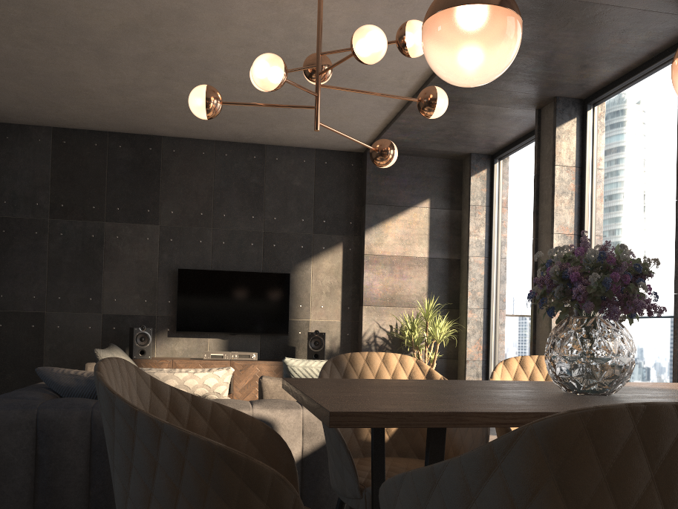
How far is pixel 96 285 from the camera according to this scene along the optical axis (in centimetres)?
729

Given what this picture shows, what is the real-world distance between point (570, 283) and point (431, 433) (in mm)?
547

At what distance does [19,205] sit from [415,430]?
20.7ft

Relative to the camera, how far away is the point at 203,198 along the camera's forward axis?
300 inches

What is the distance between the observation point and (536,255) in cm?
167

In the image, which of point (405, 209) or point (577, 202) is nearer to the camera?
point (577, 202)

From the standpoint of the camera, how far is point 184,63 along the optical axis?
5557 mm

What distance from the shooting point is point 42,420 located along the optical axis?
2519 millimetres

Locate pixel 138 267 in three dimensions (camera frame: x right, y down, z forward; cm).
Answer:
(-225, 15, 740)

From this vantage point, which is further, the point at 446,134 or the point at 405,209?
the point at 405,209

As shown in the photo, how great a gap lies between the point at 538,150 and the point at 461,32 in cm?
491

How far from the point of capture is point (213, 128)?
23.9 feet

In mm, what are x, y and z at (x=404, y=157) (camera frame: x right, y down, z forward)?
(777, -1137, 7936)

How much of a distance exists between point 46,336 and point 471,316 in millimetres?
4744

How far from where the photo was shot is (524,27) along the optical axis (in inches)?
183

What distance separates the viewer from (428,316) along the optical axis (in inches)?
279

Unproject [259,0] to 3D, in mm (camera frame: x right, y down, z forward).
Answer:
(-520, -1653, 4486)

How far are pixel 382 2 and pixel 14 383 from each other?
216 inches

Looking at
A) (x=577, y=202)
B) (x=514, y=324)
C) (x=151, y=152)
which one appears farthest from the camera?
(x=151, y=152)

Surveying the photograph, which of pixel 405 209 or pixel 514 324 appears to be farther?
pixel 405 209

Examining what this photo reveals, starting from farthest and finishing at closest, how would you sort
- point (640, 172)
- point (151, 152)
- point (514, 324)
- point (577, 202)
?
1. point (151, 152)
2. point (514, 324)
3. point (577, 202)
4. point (640, 172)

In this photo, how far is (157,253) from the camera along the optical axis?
745 cm

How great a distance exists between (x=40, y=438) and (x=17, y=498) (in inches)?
9.5
